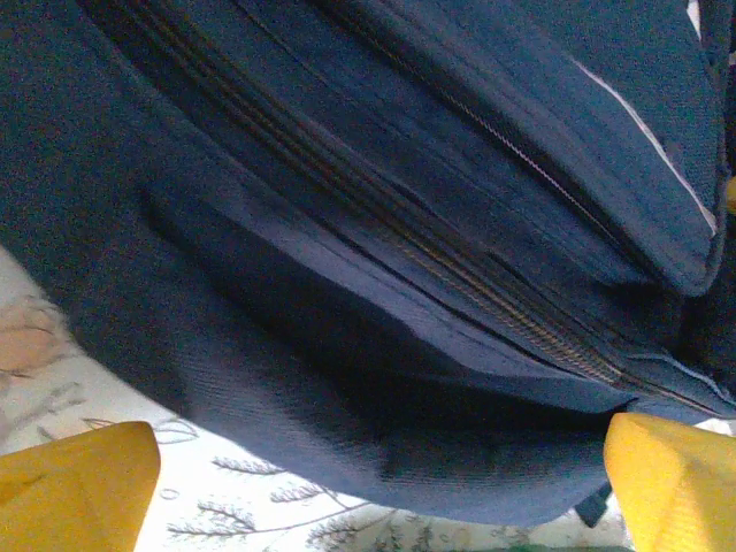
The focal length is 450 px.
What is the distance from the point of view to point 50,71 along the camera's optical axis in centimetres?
9.6

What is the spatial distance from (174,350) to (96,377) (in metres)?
0.032

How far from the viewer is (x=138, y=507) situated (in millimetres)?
89

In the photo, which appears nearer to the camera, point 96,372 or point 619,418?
point 619,418

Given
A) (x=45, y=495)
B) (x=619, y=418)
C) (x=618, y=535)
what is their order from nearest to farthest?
(x=45, y=495), (x=619, y=418), (x=618, y=535)

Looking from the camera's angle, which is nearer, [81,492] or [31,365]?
[81,492]

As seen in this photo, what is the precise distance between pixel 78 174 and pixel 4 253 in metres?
0.027

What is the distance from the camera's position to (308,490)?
14.3 centimetres

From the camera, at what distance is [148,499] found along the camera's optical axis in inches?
3.65

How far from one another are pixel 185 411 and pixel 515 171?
4.26 inches

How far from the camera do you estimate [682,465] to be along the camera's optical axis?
0.070 meters

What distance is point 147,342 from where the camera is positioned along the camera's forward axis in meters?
0.097

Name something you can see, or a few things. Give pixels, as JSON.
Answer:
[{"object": "zip", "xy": [459, 276]}]

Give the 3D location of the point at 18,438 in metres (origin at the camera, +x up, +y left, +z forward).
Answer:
(-0.037, 0.081, 0.102)

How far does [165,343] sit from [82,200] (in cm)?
3.8

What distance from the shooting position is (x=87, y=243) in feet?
0.331

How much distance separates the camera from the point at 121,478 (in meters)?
0.083

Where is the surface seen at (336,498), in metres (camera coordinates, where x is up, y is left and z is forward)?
(-0.074, 0.012, 0.149)
